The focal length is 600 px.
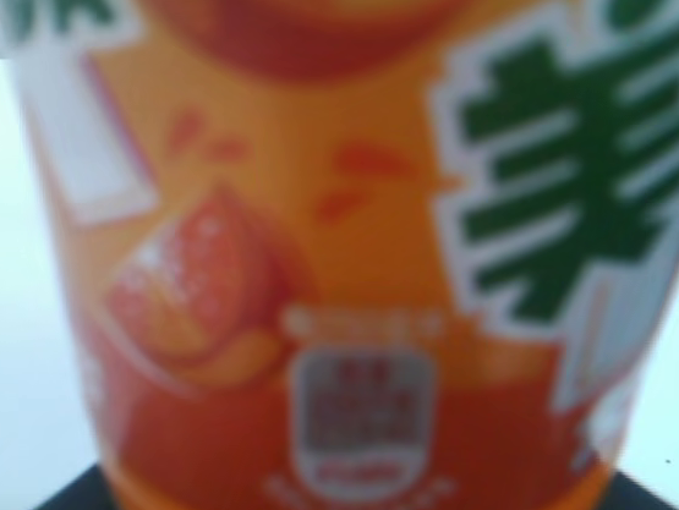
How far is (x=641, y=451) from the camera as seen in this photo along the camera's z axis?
0.185 meters

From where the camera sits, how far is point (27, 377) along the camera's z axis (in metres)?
0.211

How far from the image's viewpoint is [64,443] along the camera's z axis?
0.192 meters

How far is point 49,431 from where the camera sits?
195 millimetres

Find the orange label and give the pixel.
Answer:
(344, 275)

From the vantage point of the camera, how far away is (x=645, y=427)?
192 millimetres

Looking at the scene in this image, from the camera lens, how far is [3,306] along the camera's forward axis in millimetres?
236

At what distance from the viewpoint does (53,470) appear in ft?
0.604
